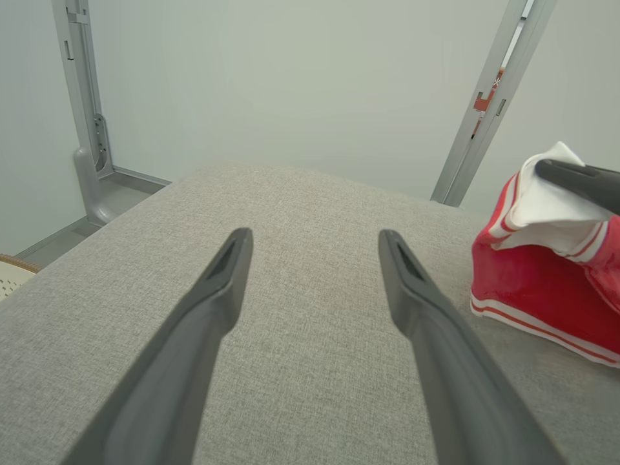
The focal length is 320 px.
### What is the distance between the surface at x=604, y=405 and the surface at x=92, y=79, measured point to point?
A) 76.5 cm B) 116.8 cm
B

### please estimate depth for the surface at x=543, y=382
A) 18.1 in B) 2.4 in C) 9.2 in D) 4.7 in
C

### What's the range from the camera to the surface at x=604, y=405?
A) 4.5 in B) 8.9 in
B

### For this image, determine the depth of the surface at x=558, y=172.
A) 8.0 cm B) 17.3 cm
B

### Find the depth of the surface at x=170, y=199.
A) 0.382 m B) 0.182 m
A

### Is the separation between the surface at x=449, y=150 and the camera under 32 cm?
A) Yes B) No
B

